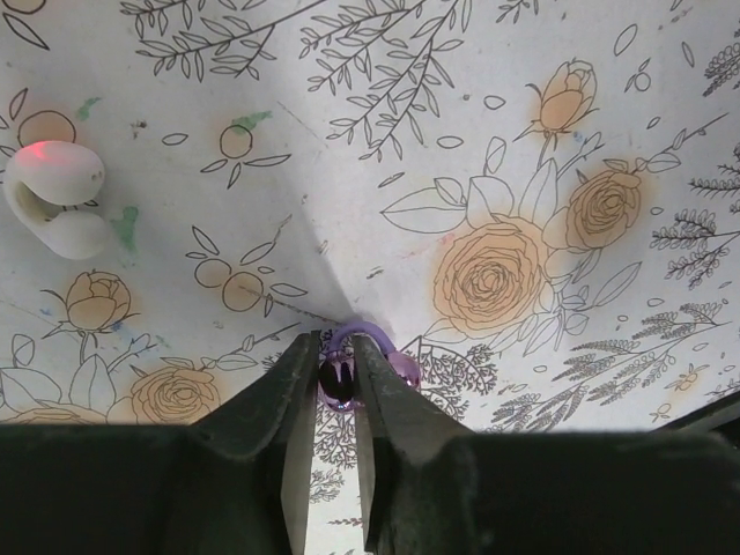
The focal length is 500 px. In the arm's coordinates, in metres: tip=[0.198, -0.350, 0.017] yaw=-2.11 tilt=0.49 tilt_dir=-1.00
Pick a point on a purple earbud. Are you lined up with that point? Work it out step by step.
Purple earbud: at (337, 370)
Spot straight below the gripper: (332, 341)
Gap right in the picture ≈ 0.001 m
Gap up in the picture ≈ -0.008 m
Picture right, in the arm's axes = (cos(yaw), sin(yaw)) = (cos(-2.11), sin(-2.11)) = (-0.513, -0.858)
Picture up, in the arm's axes = (-sin(yaw), cos(yaw)) = (0.858, -0.513)
Move = gap right * picture right + gap up * picture up = 0.001 * (-0.513, -0.858) + (-0.008) * (0.858, -0.513) = (-0.007, 0.003) m
Target = tip + move = (0.198, -0.350) + (-0.007, 0.003) = (0.191, -0.347) m
Distance to move = sqrt((-0.007)^2 + 0.003^2) = 0.008 m
Lined up (within 0.02 m)? 0.008 < 0.02, so yes
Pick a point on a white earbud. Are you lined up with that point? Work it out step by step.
White earbud: at (54, 170)
Spot straight below the gripper: (332, 341)
Gap right in the picture ≈ -0.063 m
Gap up in the picture ≈ 0.057 m
Picture right, in the arm's axes = (cos(yaw), sin(yaw)) = (cos(-2.11), sin(-2.11)) = (-0.513, -0.858)
Picture up, in the arm's axes = (-sin(yaw), cos(yaw)) = (0.858, -0.513)
Move = gap right * picture right + gap up * picture up = -0.063 * (-0.513, -0.858) + 0.057 * (0.858, -0.513) = (0.081, 0.025) m
Target = tip + move = (0.198, -0.350) + (0.081, 0.025) = (0.279, -0.325) m
Distance to move = sqrt(0.081^2 + 0.025^2) = 0.085 m
Lined up (within 0.02 m)? 0.085 >= 0.02, so no
